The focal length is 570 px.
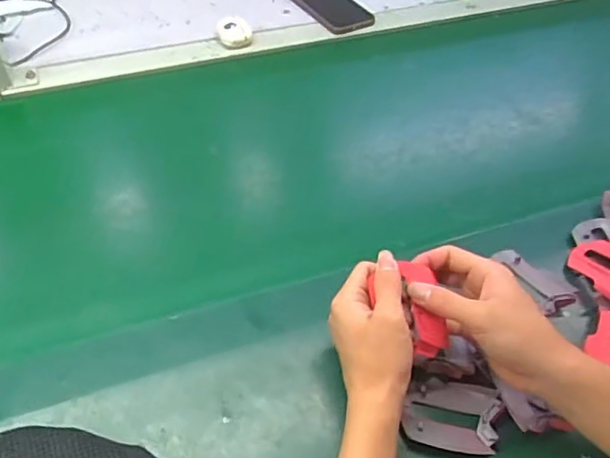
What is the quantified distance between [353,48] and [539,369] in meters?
0.558

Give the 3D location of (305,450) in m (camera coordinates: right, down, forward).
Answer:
(0.001, 0.174, 0.452)

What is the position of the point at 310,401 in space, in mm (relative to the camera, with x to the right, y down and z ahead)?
(5, 141, 471)

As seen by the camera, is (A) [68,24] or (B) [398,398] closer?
(B) [398,398]

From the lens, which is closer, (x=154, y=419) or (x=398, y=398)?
(x=398, y=398)

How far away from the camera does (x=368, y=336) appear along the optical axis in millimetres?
425

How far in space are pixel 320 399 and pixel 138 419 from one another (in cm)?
14.7

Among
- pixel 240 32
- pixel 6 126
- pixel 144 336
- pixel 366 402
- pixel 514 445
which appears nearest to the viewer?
pixel 366 402

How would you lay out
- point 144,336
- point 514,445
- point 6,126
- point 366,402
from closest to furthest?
point 366,402 → point 514,445 → point 144,336 → point 6,126

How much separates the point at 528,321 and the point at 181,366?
0.279m

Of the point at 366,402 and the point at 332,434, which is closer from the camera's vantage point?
the point at 366,402

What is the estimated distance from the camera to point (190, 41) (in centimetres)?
81.9

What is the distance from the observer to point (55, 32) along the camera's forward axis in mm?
821

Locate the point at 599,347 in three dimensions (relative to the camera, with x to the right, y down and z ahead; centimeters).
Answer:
(25.4, 10.2, 49.7)

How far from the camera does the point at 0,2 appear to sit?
874 mm

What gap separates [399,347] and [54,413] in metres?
0.274

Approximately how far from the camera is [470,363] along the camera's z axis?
1.605ft

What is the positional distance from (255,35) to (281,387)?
53.2 centimetres

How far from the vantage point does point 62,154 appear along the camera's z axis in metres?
0.756

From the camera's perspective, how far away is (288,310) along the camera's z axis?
20.80 inches

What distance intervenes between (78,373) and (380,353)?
0.248m

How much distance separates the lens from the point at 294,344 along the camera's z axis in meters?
0.501

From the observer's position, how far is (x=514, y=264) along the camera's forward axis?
1.840 feet
